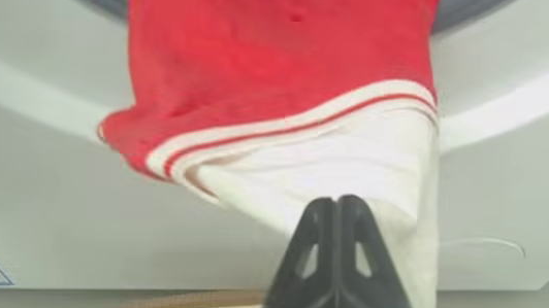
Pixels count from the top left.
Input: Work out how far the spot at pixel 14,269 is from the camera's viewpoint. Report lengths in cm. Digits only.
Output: 47.6
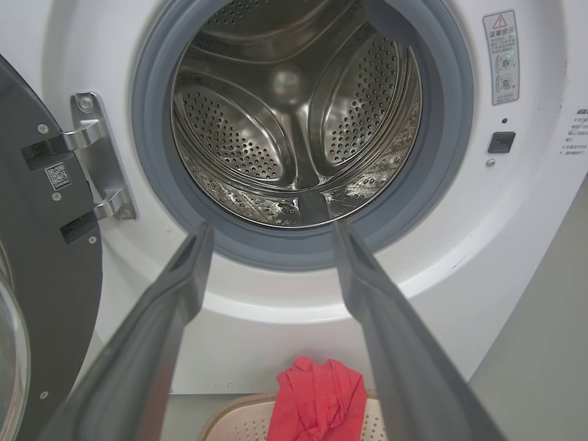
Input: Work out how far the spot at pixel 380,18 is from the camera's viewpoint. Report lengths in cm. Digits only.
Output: 29.1
